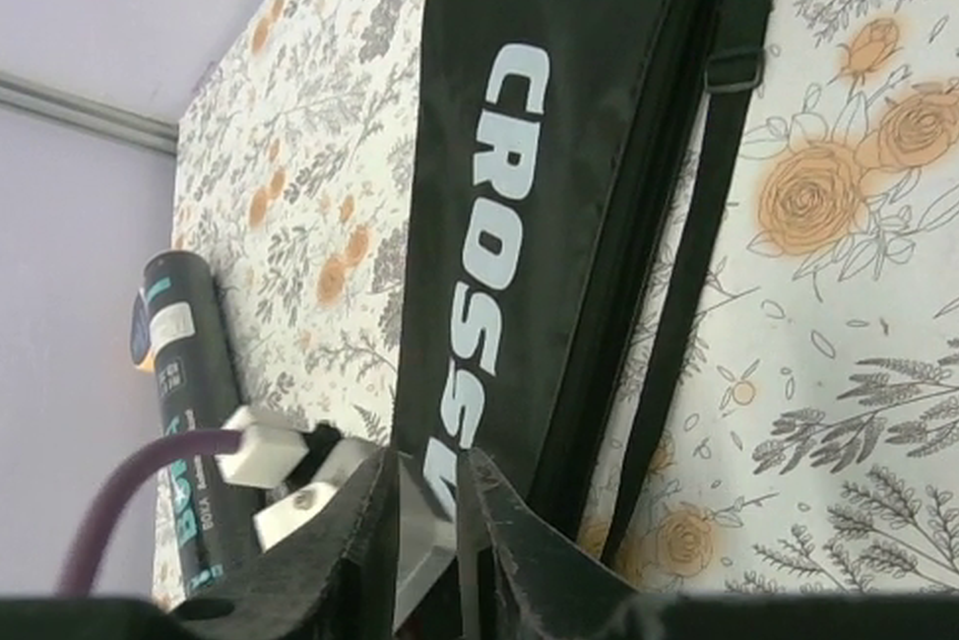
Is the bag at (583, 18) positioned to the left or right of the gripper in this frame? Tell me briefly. The bag at (583, 18) lies to the gripper's right.
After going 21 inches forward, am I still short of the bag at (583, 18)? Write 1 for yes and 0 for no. 0
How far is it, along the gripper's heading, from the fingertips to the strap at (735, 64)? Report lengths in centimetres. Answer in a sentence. Along where the gripper points, the separation between its tips and the strap at (735, 64) is 22.1 centimetres.
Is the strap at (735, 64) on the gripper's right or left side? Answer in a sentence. For alignment with the strap at (735, 64), the direction of travel is right.
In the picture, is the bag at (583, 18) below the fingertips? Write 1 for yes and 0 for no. 0.
